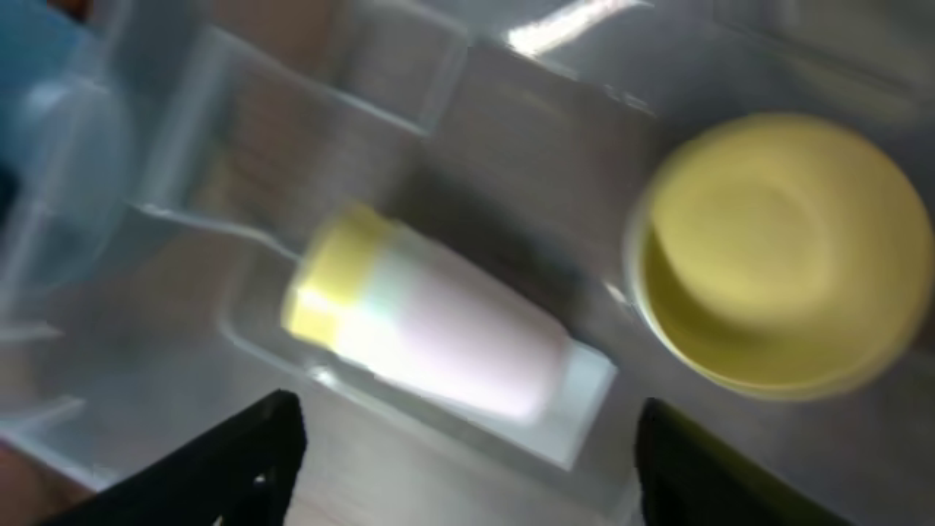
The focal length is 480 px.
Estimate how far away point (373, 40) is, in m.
0.30
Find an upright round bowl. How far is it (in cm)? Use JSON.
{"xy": [783, 256], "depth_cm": 25.0}
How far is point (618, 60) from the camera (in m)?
0.28
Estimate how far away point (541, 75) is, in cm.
28.5
